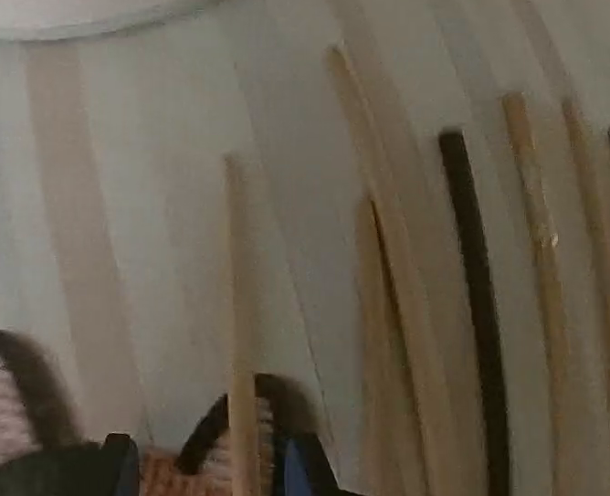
**Compare the point at 83,170 with the point at 312,7: which one is closer to the camera?**
the point at 83,170

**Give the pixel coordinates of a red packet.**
I don't see a red packet.

**For this image, determine the depth of the point at 47,345. Answer in inches.**
4.9 inches

**Give the pixel coordinates of a pale bamboo chopstick.**
238,342

